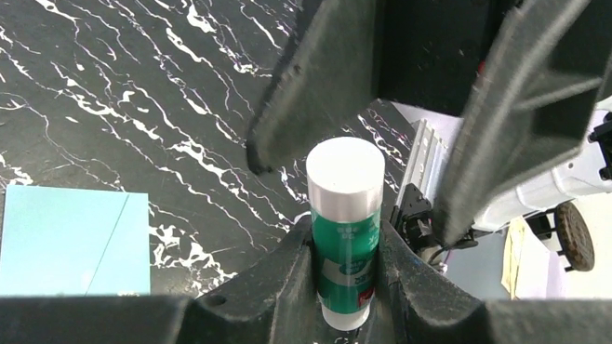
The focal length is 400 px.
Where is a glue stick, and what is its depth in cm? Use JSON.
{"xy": [343, 160], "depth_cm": 9.8}
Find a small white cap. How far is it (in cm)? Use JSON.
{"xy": [343, 323], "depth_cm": 12.4}
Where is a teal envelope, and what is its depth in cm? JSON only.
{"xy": [75, 253], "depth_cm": 33.9}
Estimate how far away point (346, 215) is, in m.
0.096
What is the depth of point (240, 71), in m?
0.551
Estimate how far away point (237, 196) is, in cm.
47.9
